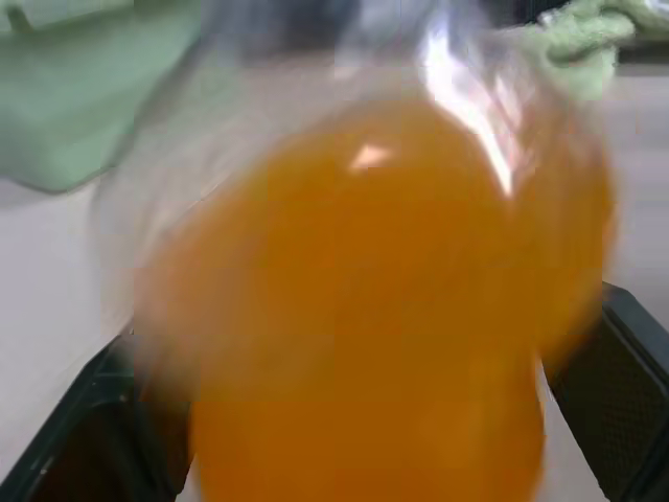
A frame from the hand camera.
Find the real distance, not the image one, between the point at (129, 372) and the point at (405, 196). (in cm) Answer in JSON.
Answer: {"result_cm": 5.3}
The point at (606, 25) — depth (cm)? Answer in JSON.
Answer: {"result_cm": 32.5}
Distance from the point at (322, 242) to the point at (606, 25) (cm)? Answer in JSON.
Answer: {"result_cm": 38.2}
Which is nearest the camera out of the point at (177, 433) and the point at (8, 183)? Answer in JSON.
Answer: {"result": "point at (177, 433)"}
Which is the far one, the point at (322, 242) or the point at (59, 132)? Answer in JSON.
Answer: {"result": "point at (59, 132)"}
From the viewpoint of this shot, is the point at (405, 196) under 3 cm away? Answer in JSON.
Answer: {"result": false}
